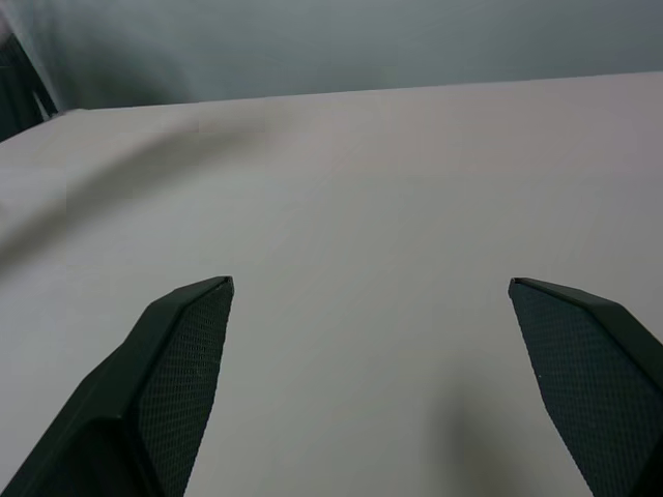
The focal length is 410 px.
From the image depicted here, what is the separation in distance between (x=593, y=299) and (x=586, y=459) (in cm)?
2.9

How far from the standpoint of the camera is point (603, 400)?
0.225ft

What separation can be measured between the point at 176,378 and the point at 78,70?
99.9 cm

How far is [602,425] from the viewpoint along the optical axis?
0.226ft

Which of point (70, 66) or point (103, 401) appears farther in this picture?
point (70, 66)

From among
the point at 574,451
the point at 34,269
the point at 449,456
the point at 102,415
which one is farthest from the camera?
the point at 34,269

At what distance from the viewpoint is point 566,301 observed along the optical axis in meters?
0.080

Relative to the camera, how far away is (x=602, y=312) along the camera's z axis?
73 millimetres

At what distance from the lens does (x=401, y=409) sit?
5.52 inches

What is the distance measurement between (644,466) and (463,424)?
7.3cm

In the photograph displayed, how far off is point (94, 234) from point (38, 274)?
0.046 meters

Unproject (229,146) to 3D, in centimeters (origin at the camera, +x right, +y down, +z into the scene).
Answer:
(-9.0, -9.5, 38.1)

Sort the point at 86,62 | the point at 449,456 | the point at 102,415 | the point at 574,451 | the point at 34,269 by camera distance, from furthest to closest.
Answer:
the point at 86,62
the point at 34,269
the point at 449,456
the point at 574,451
the point at 102,415

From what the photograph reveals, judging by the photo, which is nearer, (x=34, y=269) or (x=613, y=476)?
(x=613, y=476)

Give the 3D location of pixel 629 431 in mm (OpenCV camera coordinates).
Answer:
(47, 28, 63)

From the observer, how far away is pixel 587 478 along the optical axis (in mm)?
72

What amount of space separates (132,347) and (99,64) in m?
0.960

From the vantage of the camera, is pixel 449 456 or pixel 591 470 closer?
pixel 591 470

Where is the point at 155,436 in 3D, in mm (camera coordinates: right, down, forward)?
(-26, 28, 61)

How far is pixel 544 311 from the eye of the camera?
0.088 metres

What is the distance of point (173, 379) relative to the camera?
0.068 metres

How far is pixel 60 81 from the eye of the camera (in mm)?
869
